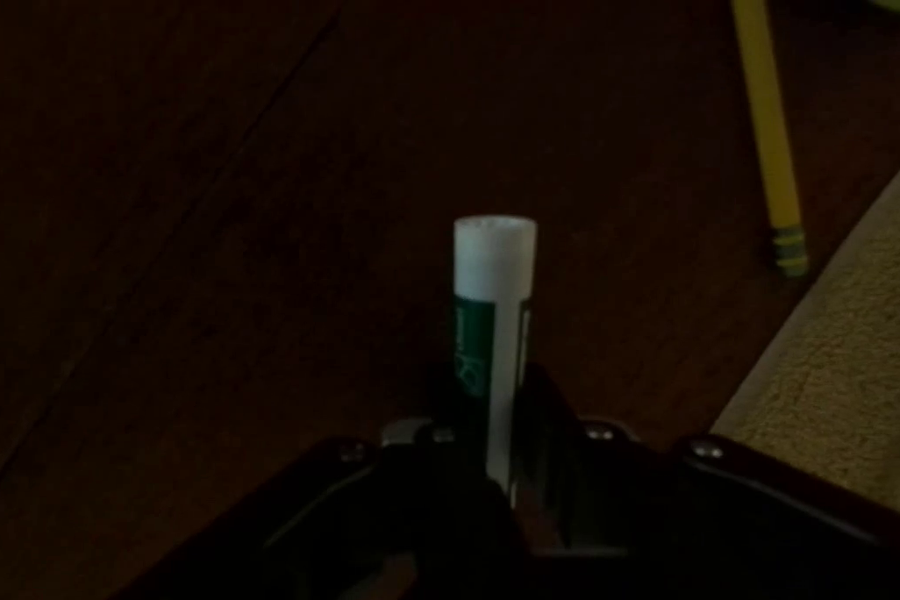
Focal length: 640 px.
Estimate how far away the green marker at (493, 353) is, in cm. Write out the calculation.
True size ≈ 1.6 cm
Endpoints: (454, 353), (525, 353)
Size in the image = 525 - 454 = 71 px
Distance from the camera = focal length * true size / size in the image = 640 * 1.6 / 71 = 14.4 cm
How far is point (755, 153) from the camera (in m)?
0.177
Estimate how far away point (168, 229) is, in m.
0.152
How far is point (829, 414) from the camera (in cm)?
19.2
